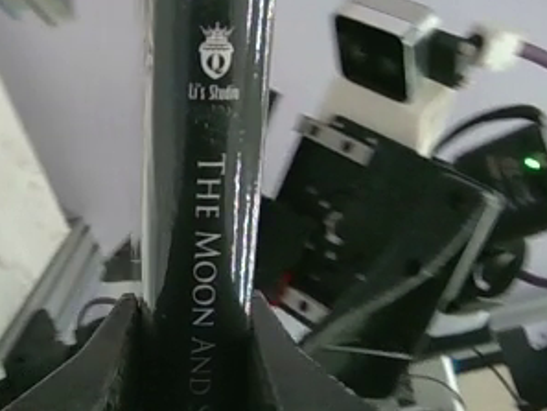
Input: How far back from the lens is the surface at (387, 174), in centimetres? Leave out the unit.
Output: 32.7
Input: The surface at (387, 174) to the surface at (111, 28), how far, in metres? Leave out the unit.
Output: 0.602
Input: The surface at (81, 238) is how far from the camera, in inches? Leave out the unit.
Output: 36.5
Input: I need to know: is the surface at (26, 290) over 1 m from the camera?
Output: No
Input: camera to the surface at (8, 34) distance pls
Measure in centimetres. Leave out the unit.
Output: 83.6
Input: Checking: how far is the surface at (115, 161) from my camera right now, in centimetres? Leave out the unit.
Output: 91.9
